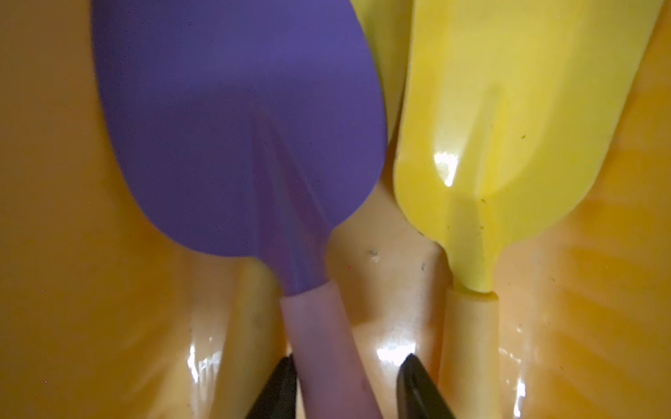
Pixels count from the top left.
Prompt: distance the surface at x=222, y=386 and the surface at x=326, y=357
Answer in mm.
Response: 35 mm

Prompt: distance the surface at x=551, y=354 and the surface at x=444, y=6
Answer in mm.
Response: 122 mm

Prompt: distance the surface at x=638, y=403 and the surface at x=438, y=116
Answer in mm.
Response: 97 mm

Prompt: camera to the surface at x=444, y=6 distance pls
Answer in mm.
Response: 80 mm

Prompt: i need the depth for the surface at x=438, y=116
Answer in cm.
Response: 9.1 cm

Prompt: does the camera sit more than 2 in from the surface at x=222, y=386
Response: Yep

